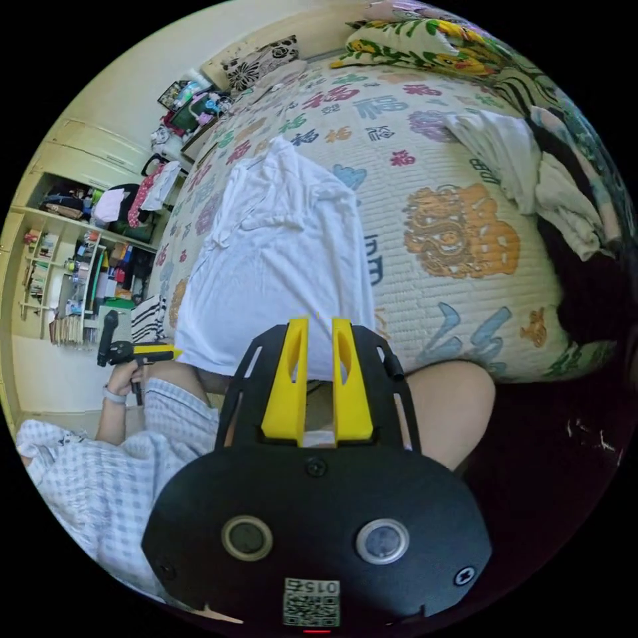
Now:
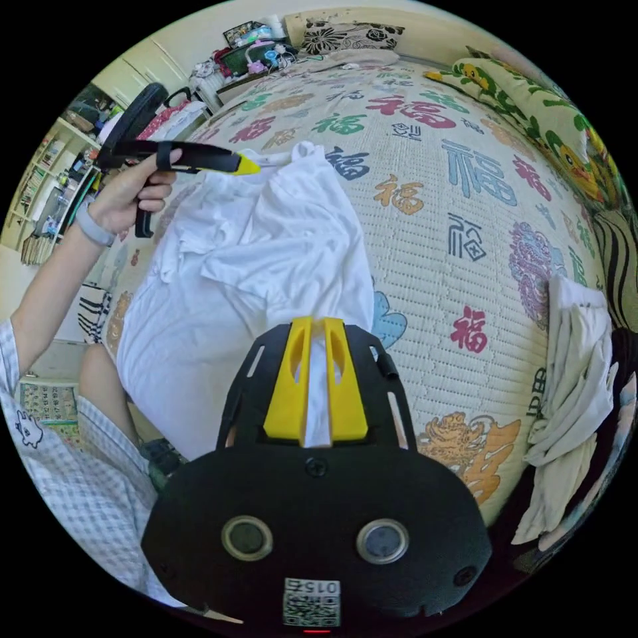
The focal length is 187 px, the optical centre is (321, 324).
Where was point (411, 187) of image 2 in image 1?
[342, 129]
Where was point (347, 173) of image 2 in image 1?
[308, 140]
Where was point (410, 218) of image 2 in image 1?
[347, 139]
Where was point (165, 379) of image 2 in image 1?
[232, 290]
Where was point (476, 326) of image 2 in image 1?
[404, 156]
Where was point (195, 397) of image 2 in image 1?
[259, 277]
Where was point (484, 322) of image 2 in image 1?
[408, 153]
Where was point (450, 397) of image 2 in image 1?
[411, 184]
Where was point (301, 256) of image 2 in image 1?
[302, 175]
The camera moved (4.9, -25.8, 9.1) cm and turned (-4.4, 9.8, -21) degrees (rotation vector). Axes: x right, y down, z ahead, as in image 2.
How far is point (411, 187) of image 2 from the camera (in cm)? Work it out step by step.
In image 1: (342, 129)
Lens distortion: too large to triangulate
Estimated depth ≈ 18.8 cm
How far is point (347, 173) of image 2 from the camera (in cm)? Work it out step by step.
In image 1: (308, 140)
Lens distortion: too large to triangulate
Estimated depth ≈ 20.9 cm
